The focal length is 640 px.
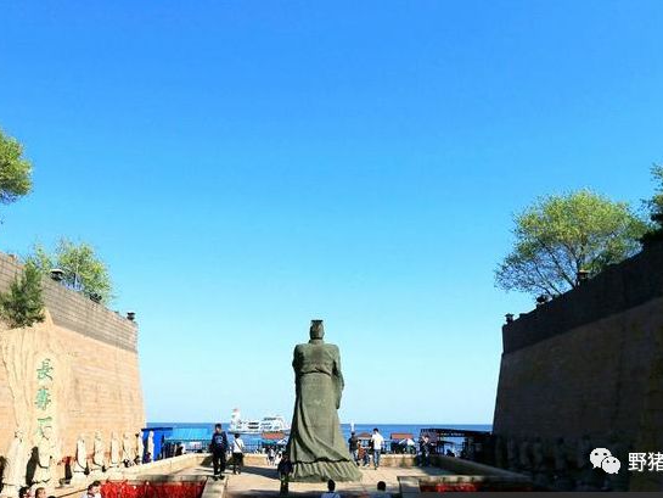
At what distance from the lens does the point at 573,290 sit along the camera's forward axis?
24.1 metres

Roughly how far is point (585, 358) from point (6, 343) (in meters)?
18.6

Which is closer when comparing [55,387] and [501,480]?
[501,480]

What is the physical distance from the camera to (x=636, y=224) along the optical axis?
3616cm

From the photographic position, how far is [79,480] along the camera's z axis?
53.3ft

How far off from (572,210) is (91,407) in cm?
2853

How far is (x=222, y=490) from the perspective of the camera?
11.4 metres

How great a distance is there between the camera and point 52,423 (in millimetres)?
20156

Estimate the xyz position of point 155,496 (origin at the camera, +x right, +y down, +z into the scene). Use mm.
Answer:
(-3333, 4664, 12049)

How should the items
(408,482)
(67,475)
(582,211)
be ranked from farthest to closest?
(582,211) > (67,475) > (408,482)

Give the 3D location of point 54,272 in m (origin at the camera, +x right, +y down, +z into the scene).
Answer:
(-10.28, 0.85, 23.59)

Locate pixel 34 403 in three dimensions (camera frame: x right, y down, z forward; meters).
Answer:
(-9.04, 4.70, 19.36)

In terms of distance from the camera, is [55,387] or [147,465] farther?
[55,387]

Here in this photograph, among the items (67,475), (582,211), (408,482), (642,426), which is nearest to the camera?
(642,426)

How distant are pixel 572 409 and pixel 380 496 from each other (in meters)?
13.2

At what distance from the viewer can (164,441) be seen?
29488 millimetres

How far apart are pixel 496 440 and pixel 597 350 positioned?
7329 millimetres

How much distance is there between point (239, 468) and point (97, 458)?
17.3 feet

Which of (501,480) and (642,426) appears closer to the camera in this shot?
(642,426)

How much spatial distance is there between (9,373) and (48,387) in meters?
2.32

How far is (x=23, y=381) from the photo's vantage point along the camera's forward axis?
18.9 m

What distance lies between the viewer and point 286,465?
1286 cm

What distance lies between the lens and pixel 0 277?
1890cm
